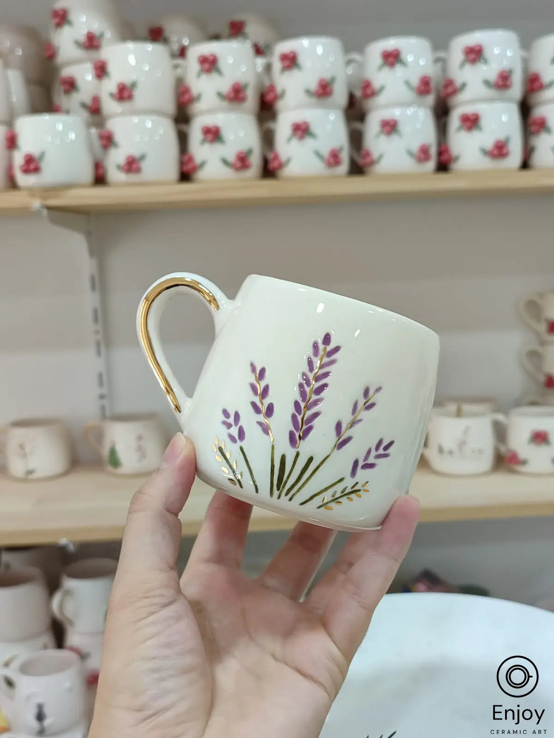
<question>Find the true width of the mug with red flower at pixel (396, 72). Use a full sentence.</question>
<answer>To fit around the mug with red flower at pixel (396, 72), the fingers should spread 0.3 ft.</answer>
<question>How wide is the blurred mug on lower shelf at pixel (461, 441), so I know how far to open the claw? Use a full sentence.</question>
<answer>The real width of the blurred mug on lower shelf at pixel (461, 441) is roughly 0.4 ft.</answer>
